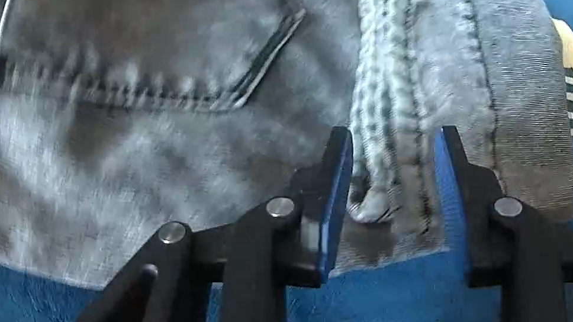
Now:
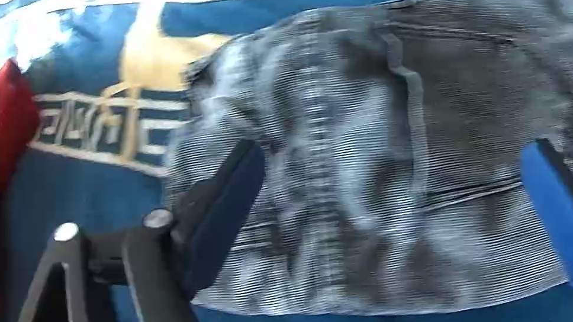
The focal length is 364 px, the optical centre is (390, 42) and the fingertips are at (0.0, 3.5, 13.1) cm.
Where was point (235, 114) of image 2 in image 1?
out of view
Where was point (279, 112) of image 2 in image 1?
out of view
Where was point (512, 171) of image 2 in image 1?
[143, 80]
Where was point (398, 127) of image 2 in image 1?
out of view
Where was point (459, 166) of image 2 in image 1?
[60, 29]
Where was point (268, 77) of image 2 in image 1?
out of view
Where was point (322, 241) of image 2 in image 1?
out of view
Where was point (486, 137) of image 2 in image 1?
[125, 11]
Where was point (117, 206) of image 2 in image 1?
out of view
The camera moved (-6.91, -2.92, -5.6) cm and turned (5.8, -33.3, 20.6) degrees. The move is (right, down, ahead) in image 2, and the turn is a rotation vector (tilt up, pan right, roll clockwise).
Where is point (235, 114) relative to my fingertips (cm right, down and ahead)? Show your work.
Match in image 1: out of view, so can't triangulate
Depth ≈ 18.0 cm
Right of the camera ≈ -8.3 cm
Down from the camera ≈ 3.8 cm
Offset = (right, down, depth) - fingertips = (-8.3, 3.8, 18.0) - (0.0, 3.5, 13.1) = (-8.3, 0.3, 4.9) cm
If I closed now, would that point be between the fingertips? no
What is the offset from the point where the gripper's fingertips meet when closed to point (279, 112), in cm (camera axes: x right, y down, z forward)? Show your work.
Match in image 1: out of view, so can't triangulate
Depth ≈ 18.1 cm
Right of the camera ≈ -5.8 cm
Down from the camera ≈ 3.7 cm
Offset = (right, down, depth) - fingertips = (-5.8, 3.7, 18.1) - (0.0, 3.5, 13.1) = (-5.8, 0.2, 5.0) cm
If I closed now, would that point be between the fingertips? no
